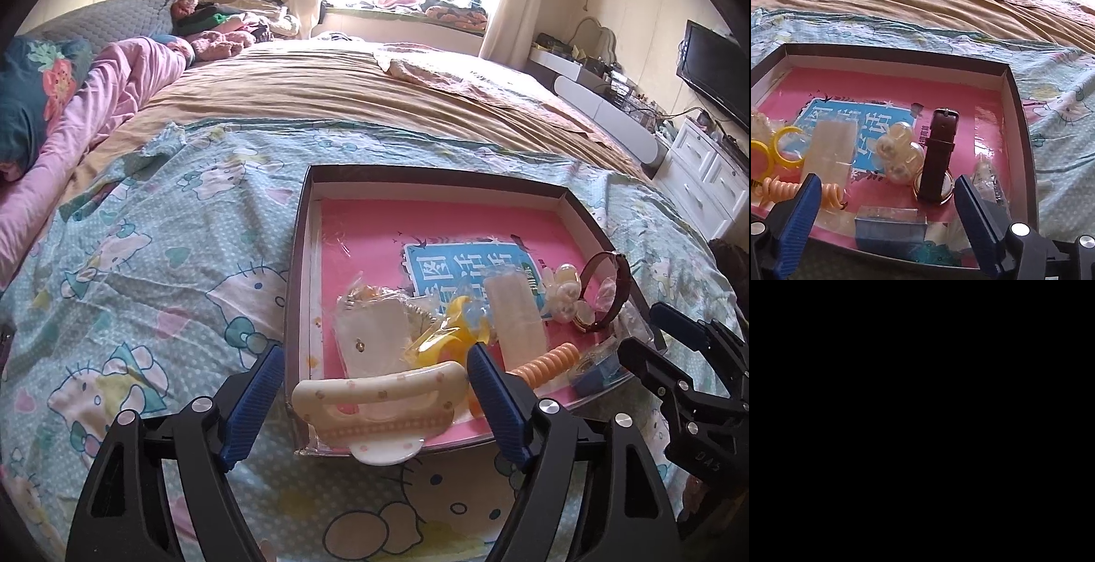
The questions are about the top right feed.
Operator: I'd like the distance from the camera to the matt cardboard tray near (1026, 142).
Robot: 7.7 inches.
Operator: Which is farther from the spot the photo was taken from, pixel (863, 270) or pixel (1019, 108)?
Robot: Pixel (1019, 108).
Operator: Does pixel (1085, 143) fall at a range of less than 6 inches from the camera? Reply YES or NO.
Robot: NO.
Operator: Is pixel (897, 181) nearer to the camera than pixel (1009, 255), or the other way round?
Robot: Pixel (1009, 255).
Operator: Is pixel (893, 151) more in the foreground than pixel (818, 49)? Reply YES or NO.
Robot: YES.
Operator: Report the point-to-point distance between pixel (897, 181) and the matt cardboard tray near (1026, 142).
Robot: 4.3 inches.
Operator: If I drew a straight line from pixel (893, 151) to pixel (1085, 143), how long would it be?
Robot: 8.4 inches.
